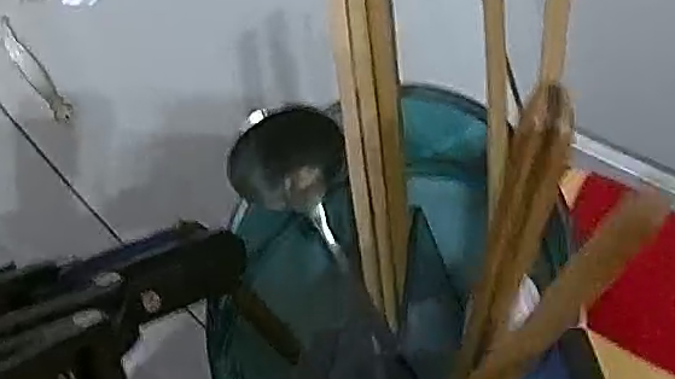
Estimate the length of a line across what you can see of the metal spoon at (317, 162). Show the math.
Real size: about 3.4 cm
Endpoints: (284, 212), (340, 128)
Size in the image = sqrt((340 - 284)^2 + (212 - 128)^2) = 101 px
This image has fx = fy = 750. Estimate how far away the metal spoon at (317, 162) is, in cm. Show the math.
Distance = focal length * real size / size in the image = 750 * 3.4 / 101 = 25.2 cm
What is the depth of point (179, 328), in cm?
70.5
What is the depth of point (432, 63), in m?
0.822
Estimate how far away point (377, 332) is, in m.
0.265
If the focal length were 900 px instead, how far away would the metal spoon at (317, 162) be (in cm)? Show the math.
Distance = focal length * real size / size in the image = 900 * 3.4 / 101 = 30.3 cm
